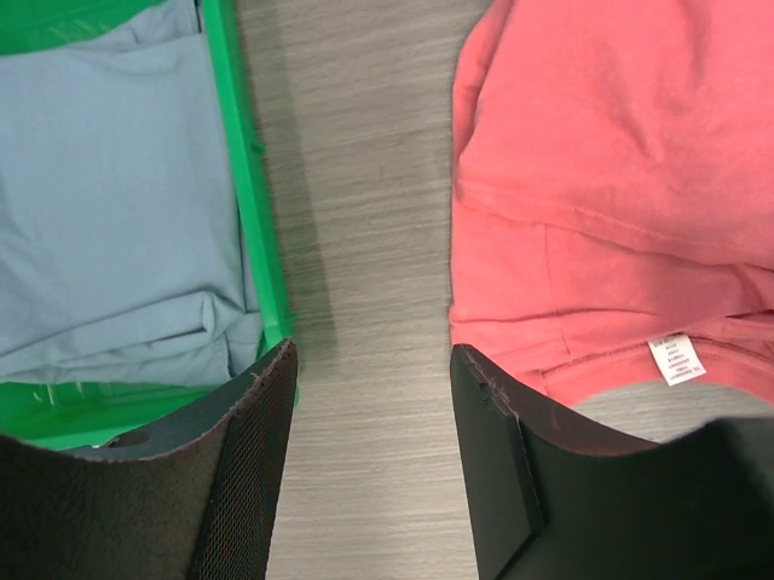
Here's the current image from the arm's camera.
Relative to the camera, the green tray located at (x=74, y=413) sits at a depth of 0.373 m.
Seen from the wrist camera, the green tray located at (x=74, y=413) is offset from the fingertips by 0.245 m left.
Distance from the fingertips to the coral-red cloth located at (x=613, y=199): 0.223 m.
